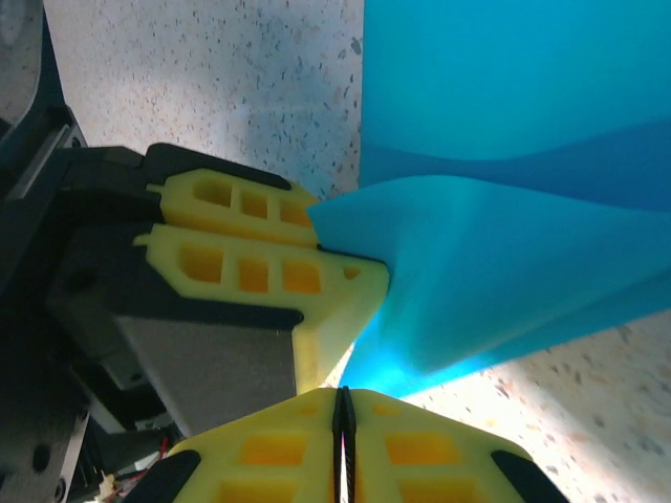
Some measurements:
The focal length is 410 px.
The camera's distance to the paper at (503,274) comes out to 3 inches.
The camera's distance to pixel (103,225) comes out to 3 inches.
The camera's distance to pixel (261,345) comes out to 3 inches.
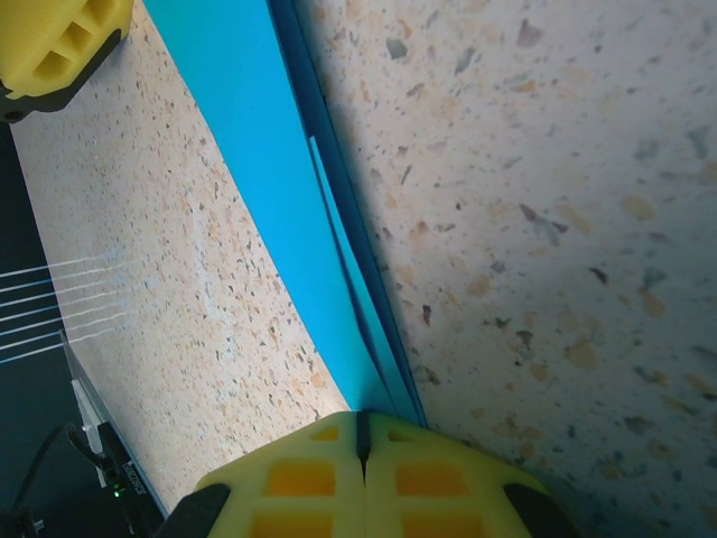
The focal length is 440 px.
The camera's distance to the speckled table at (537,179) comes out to 2 inches.
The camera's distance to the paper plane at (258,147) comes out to 4 inches.
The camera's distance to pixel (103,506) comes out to 14 inches.
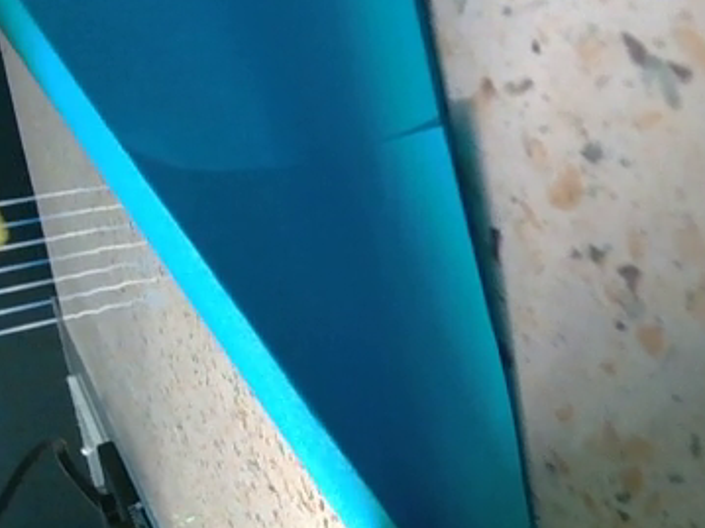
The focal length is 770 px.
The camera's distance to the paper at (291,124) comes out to 3 inches.
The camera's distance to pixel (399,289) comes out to 3 inches.
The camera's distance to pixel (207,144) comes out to 3 inches.
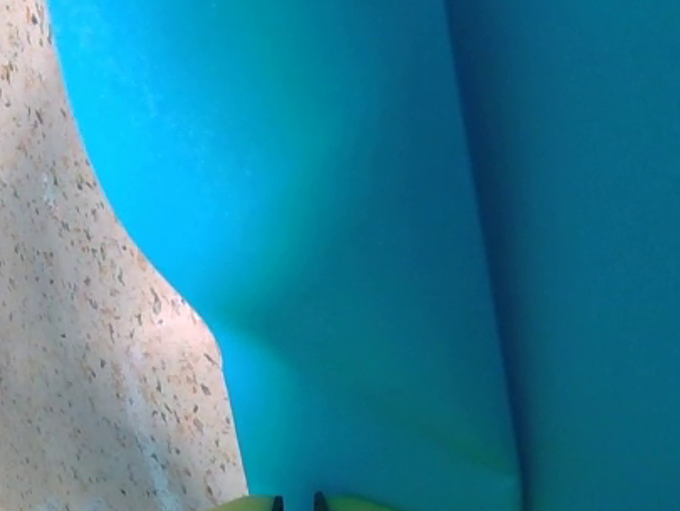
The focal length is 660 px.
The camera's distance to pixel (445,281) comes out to 3 inches.
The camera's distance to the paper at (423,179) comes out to 3 inches.
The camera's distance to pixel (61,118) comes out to 5 inches.
